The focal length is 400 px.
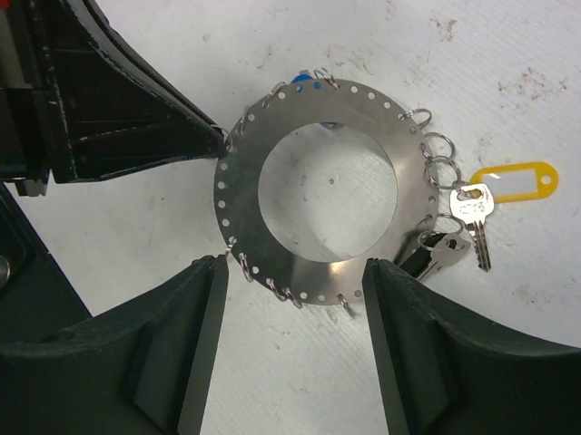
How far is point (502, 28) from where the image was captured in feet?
0.81

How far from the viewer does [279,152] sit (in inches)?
11.53

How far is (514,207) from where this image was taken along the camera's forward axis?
234mm

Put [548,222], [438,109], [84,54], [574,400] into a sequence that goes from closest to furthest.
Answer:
[574,400], [84,54], [548,222], [438,109]

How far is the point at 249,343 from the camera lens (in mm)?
286

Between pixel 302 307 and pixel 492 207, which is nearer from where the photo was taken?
pixel 492 207

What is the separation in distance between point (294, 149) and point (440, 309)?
0.697 ft

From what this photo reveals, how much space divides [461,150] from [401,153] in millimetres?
39

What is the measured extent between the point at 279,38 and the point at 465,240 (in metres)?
0.20

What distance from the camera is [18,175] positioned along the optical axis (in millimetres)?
166

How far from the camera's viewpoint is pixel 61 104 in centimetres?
16.4

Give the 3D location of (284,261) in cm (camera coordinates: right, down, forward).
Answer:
(-0.3, 2.7, 24.5)

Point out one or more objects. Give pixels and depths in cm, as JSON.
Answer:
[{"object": "yellow-tagged key", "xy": [476, 213], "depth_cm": 24.1}]

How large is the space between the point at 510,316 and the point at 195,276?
0.20 m

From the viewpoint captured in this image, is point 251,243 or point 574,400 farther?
point 251,243

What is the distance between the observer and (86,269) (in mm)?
347

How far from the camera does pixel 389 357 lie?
11.1cm

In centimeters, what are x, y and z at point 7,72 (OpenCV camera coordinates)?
(-10.6, -5.5, 14.9)
